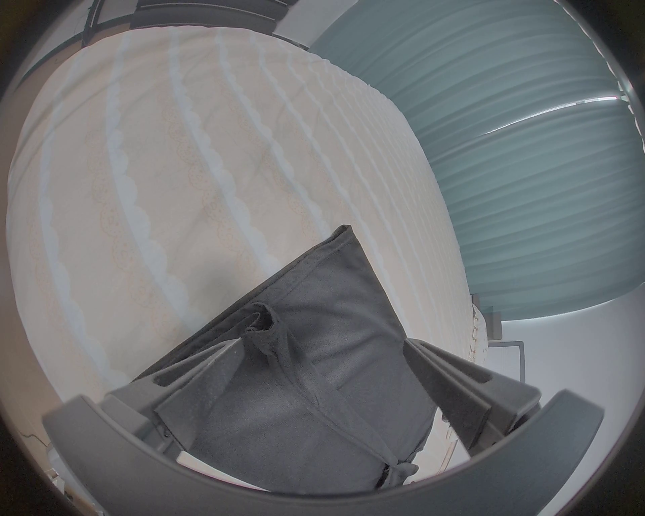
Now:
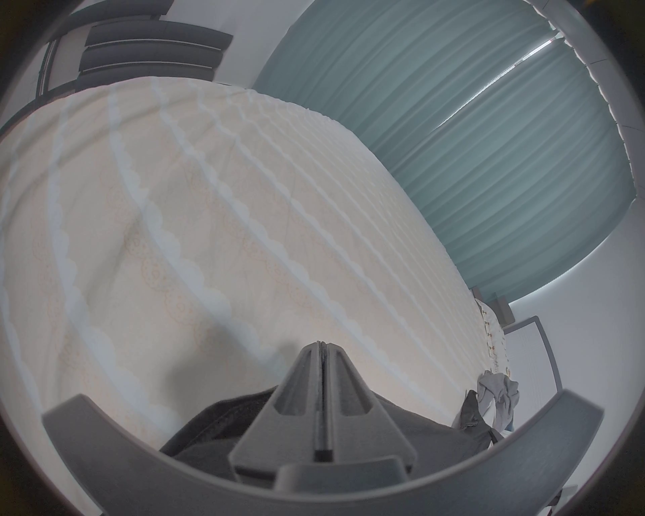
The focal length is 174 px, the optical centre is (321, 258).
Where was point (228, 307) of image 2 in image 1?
[318, 218]
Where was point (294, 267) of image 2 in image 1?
[353, 209]
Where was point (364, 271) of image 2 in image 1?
[391, 230]
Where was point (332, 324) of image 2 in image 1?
[368, 252]
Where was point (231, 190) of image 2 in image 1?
[320, 147]
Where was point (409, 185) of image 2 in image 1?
[442, 179]
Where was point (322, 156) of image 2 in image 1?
[377, 134]
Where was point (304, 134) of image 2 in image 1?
[365, 111]
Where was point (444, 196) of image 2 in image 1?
[472, 200]
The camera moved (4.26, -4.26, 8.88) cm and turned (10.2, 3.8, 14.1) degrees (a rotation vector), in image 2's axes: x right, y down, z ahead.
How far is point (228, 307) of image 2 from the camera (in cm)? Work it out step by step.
Match in image 1: (318, 218)
Lens distortion: too large to triangulate
Depth ≈ 11.4 cm
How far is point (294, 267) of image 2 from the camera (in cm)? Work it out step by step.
Match in image 1: (353, 209)
Lens distortion: small
Corrected for the turn = (353, 209) rotated by (-10.2, -3.8, -14.1) degrees = (332, 237)
Shift in x = 332 − 294 = 38 px
Pixels from centre = 332 − 321 = 11 px
Depth = (focal length × move right − pixels from centre × move ahead) / shift = (174 × 4.26 − 11 × 8.88) / 38 = (741.24 − 97.68) / 38 = 643.56 / 38 = 16.9 cm
